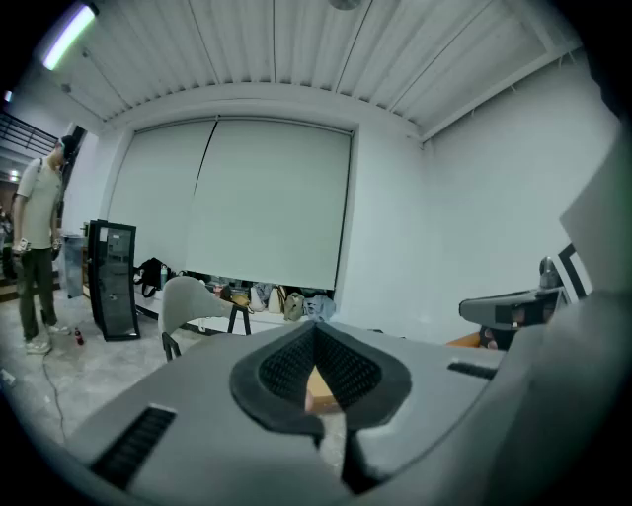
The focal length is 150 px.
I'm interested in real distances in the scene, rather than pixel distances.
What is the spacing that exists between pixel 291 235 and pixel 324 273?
1.761 feet

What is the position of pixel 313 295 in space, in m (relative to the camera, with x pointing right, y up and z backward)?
(-0.025, -0.582, -1.812)

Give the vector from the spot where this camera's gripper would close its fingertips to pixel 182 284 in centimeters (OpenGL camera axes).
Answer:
(-77.6, -14.6, -56.7)

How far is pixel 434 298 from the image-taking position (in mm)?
1364

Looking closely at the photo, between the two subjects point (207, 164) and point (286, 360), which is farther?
point (207, 164)

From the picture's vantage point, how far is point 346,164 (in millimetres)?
1640

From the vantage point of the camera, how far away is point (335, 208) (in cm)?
162.0

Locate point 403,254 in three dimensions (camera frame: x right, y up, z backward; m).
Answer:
(0.980, -0.054, -1.520)

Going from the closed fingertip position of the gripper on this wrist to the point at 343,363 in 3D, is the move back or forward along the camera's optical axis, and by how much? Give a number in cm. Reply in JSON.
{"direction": "back", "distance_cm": 3.7}

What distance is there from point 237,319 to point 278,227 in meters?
1.013

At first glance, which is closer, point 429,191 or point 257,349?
point 257,349

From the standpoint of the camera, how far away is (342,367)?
73 millimetres

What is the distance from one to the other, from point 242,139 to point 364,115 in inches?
61.28

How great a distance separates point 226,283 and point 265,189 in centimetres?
111.8

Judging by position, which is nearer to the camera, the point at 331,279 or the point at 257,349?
the point at 257,349

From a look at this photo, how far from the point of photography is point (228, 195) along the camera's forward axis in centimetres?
142.6

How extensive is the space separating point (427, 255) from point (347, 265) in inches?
42.53

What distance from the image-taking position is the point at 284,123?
150.6 centimetres

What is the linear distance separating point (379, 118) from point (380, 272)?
6.422 ft

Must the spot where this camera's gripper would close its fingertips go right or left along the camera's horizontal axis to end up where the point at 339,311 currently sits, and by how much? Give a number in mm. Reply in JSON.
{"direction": "right", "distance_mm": 233}

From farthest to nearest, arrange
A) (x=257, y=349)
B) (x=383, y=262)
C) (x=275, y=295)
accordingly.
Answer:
1. (x=383, y=262)
2. (x=275, y=295)
3. (x=257, y=349)

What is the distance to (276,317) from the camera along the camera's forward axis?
4.303 ft

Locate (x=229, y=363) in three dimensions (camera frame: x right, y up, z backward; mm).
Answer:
(-40, -53, -53)

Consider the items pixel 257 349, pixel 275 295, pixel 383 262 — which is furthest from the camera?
pixel 383 262

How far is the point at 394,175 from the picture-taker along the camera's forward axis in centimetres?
151.6

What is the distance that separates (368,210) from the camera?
1.458 m

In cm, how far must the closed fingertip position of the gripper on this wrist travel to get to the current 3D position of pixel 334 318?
145.9
